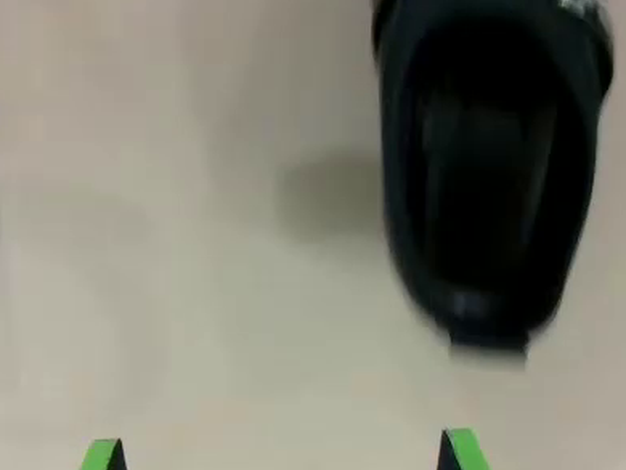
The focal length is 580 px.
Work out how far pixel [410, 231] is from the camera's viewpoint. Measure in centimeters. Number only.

18.3

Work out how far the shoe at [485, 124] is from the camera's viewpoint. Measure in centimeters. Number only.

16.9

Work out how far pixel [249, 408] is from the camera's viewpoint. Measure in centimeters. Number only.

32.6

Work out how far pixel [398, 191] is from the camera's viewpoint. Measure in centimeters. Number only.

18.0

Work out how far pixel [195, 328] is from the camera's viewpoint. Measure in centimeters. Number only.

31.4

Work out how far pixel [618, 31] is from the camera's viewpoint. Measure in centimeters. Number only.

22.5

